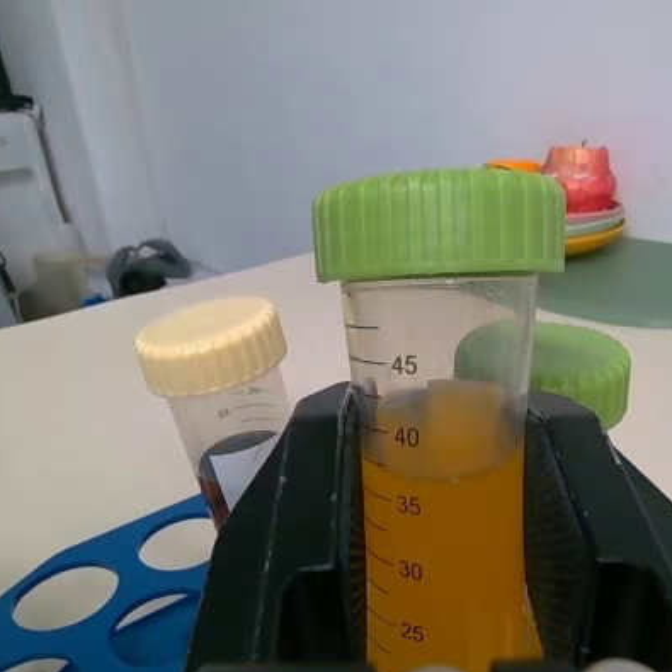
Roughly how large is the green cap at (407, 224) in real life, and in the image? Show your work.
Real size ≈ 3.1 cm
Endpoints: (313, 229), (564, 217)
Apparent size = √((564 − 313)² + (229 − 217)²) = 251 px
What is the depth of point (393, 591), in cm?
9.7
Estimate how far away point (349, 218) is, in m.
0.078
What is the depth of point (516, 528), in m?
0.093
